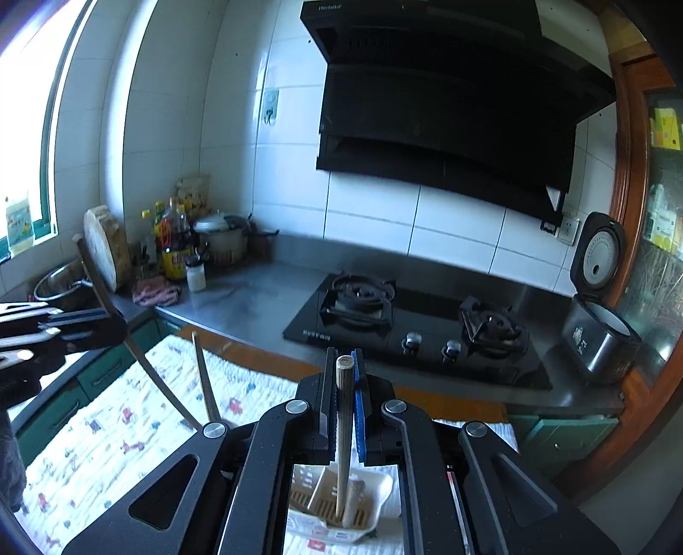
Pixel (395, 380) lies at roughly 543 millimetres from the camera.
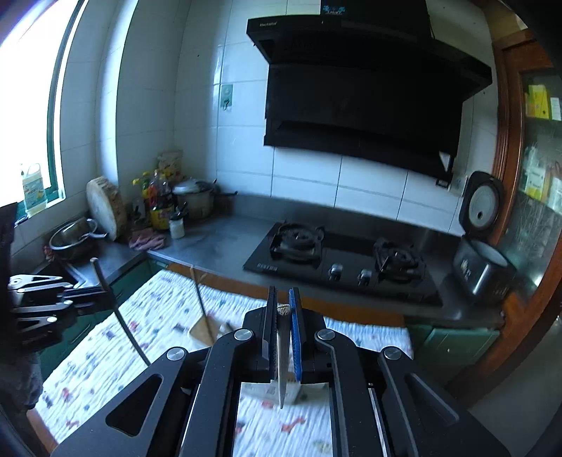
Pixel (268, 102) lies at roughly 818 millimetres from the camera.
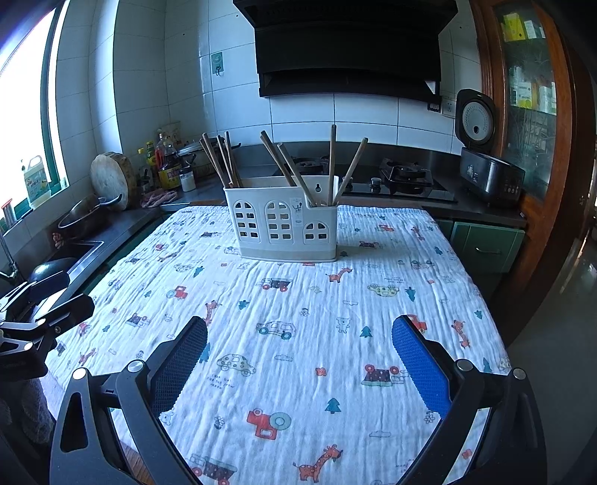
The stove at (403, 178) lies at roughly 843 millimetres from the camera.
